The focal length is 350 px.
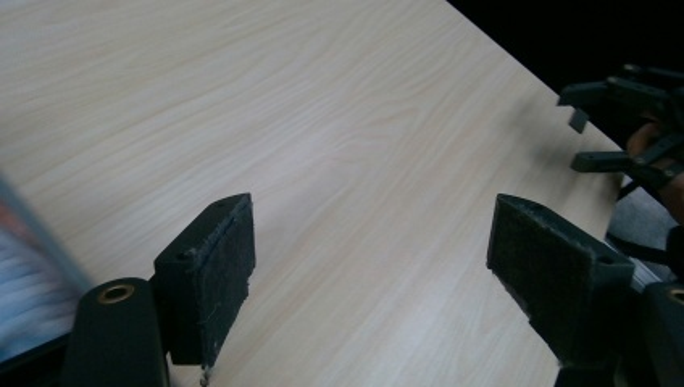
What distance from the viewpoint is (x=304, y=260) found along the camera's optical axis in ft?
0.840

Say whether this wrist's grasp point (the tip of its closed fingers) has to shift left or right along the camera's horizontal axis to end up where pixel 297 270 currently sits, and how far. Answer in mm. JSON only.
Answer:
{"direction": "left", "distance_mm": 41}

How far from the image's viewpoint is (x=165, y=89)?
0.938 ft

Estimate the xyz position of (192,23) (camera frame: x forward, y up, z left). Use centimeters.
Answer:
(32.8, 16.1, 14.1)

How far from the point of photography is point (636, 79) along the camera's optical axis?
0.350 metres

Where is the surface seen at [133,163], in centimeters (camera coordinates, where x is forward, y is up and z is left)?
(25.0, 2.2, 15.0)

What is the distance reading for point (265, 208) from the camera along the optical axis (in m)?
0.266

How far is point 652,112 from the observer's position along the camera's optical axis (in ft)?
1.089

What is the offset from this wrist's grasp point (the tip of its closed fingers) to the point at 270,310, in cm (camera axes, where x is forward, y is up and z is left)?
(11.9, -7.0, 5.7)

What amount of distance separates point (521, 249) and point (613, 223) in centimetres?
168.5

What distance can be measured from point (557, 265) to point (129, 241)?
0.785 ft

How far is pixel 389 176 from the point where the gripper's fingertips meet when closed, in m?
0.210

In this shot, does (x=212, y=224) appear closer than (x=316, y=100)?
Yes

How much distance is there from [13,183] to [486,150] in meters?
0.401

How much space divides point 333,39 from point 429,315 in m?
0.300

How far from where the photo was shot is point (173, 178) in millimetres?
254

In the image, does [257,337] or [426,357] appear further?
[426,357]

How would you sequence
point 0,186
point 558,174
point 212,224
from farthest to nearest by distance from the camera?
point 558,174 → point 0,186 → point 212,224

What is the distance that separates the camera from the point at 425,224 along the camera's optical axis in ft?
1.003

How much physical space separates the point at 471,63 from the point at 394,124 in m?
0.182

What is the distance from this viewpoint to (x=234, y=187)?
0.871ft

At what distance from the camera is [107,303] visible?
2.39 inches

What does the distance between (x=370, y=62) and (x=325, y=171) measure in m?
0.162

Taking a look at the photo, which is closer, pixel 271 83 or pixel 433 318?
pixel 433 318

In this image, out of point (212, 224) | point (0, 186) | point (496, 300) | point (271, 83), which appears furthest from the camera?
point (271, 83)

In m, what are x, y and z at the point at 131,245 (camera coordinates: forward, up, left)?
(0.225, -0.034, 0.136)

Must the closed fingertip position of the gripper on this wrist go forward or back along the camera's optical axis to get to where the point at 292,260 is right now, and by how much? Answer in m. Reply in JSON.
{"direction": "forward", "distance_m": 0.140}
